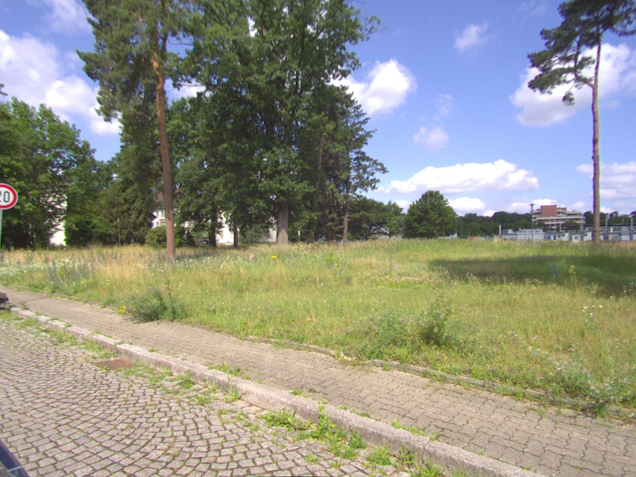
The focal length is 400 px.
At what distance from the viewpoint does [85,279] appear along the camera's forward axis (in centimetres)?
1135

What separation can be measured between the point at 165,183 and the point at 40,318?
1498cm

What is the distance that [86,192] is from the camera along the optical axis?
5259 centimetres

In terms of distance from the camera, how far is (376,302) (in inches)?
320

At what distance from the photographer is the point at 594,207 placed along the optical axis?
1346 inches

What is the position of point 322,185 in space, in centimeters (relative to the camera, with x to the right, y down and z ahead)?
(49, -606, 4627)

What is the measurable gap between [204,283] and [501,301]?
792 cm

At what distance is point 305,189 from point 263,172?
4596 mm

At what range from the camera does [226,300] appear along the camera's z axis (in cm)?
999

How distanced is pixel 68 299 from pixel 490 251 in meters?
24.7

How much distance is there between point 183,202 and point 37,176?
1606cm

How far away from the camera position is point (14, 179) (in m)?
33.0

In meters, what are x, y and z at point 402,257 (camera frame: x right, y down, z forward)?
(5.25, 1.18, 25.20)

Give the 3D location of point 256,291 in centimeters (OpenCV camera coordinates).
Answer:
(-178, 149, 1137)

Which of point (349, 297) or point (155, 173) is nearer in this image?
point (349, 297)

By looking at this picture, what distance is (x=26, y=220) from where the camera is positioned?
130 ft

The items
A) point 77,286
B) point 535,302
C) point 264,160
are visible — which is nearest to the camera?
point 535,302

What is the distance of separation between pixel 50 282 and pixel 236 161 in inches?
1129

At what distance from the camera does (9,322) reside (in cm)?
839

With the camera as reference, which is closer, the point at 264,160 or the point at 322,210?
the point at 264,160

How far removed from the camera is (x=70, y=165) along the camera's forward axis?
46376 mm

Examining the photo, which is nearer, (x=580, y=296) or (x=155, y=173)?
(x=580, y=296)

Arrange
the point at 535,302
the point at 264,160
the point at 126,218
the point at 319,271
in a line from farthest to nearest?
1. the point at 126,218
2. the point at 264,160
3. the point at 319,271
4. the point at 535,302
